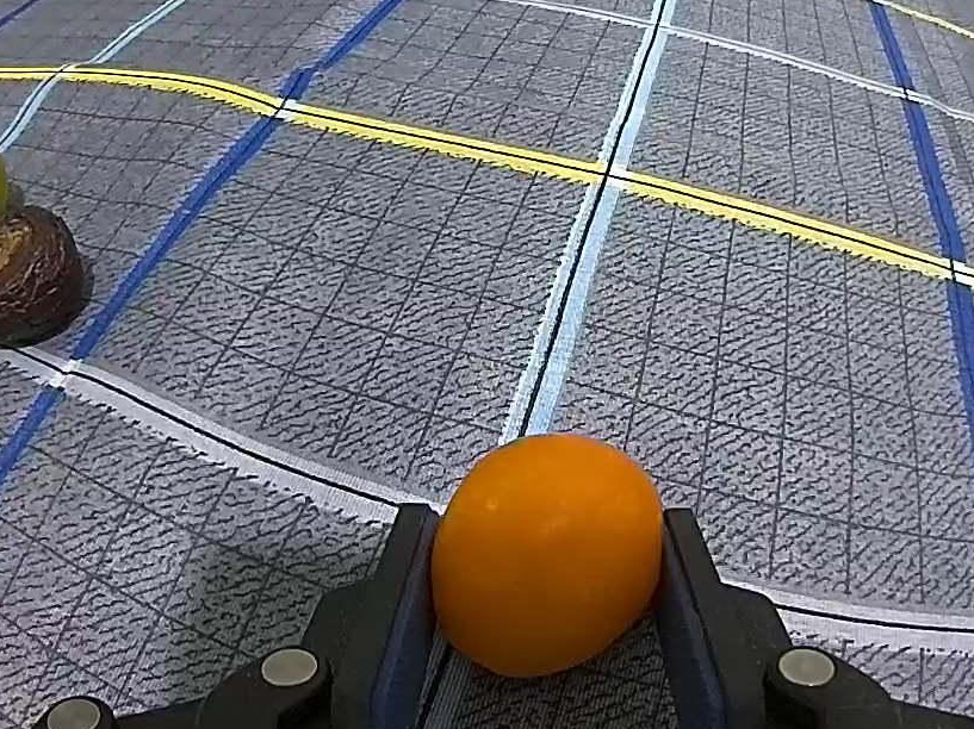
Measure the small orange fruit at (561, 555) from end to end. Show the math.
Actual size ≈ 3.3 cm
Edge pixels: (432, 555), (661, 555)
Size in pixels = 661 - 432 = 229 px
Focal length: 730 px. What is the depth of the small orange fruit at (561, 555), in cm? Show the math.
Depth = focal length · actual size / size in pixels = 730 · 3.3 / 229 = 10.5 cm
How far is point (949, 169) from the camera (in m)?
0.223
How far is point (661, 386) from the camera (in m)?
0.154
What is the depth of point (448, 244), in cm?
17.7
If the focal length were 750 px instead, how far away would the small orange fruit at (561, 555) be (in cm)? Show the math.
Depth = focal length · actual size / size in pixels = 750 · 3.3 / 229 = 10.8 cm
